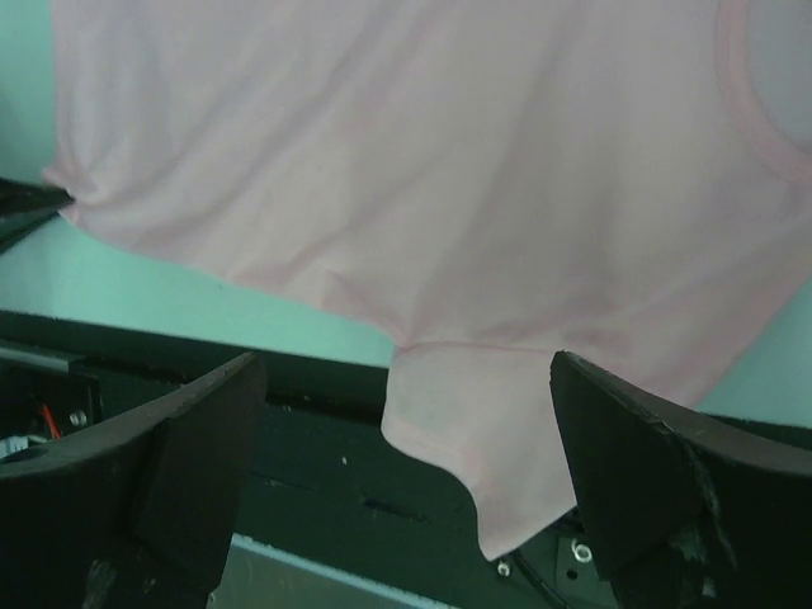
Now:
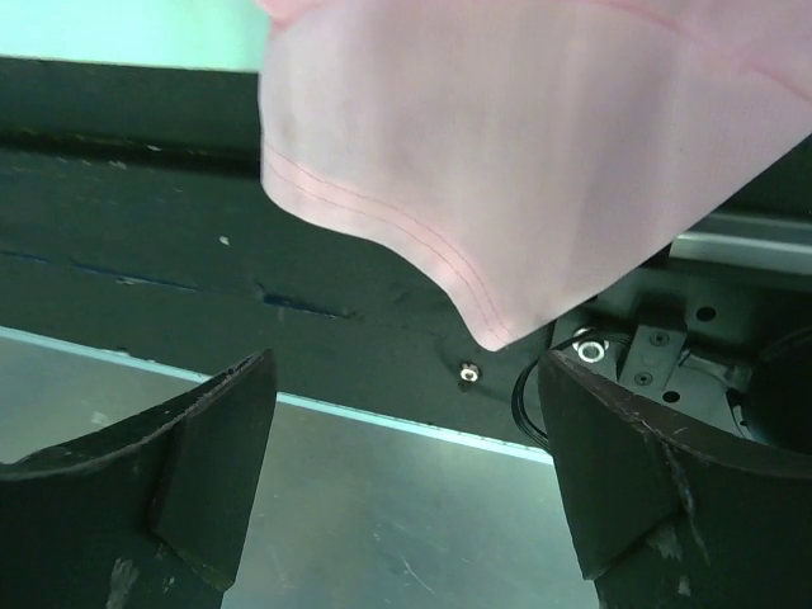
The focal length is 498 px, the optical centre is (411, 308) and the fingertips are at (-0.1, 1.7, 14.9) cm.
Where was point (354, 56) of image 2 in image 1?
[442, 370]
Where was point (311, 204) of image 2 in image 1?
[409, 445]
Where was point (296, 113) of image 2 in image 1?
[408, 396]
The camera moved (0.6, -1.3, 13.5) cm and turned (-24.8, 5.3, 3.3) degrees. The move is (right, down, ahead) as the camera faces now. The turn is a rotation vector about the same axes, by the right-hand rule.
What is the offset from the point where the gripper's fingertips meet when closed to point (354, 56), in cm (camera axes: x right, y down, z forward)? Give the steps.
Same point in image 1: (442, 370)
Lens distortion: small
Without the rotation = (442, 370) rotated by (24.8, -5.3, -3.3) degrees = (393, 148)
Shift in y = 148 − 56 = 92 px
Pixels from centre = 148 − 308 = -160 px
Depth = (focal length × move down − pixels from centre × move ahead) ÷ shift = (498 × (-1.3) − (-160) × 13.5) ÷ 92 = (-647.4 − (-2160)) ÷ 92 = 1512.6 ÷ 92 = 16.4 cm
Right of the camera = (x − centre x) × depth ÷ focal length = (354 − 411) × 16.4 ÷ 498 = -1.9 cm
Down from the camera = (y − centre y) × depth ÷ focal length = (56 − 308) × 16.4 ÷ 498 = -8.3 cm
From the fingertips = (right, down, depth) − fingertips = (-1.9, -8.3, 16.4) − (-0.1, 1.7, 14.9) = (-1.8, -10.0, 1.5) cm
Between the fingers? no
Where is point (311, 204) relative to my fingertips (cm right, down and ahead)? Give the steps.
Same point in image 1: (409, 445)
Lens distortion: small
Without the rotation = (409, 445) rotated by (24.8, -5.3, -3.3) degrees = (364, 227)
Shift in x = 364 − 311 = 53 px
Pixels from centre = 364 − 411 = -47 px
Depth = (focal length × move right − pixels from centre × move ahead) ÷ shift = (498 × 0.6 − (-47) × 13.5) ÷ 53 = (298.8 − (-634.5)) ÷ 53 = 933.3 ÷ 53 = 17.6 cm
Right of the camera = (x − centre x) × depth ÷ focal length = (311 − 411) × 17.6 ÷ 498 = -3.5 cm
Down from the camera = (y − centre y) × depth ÷ focal length = (204 − 308) × 17.6 ÷ 498 = -3.7 cm
From the fingertips = (right, down, depth) − fingertips = (-3.5, -3.7, 17.6) − (-0.1, 1.7, 14.9) = (-3.4, -5.4, 2.7) cm
Between the fingers? no
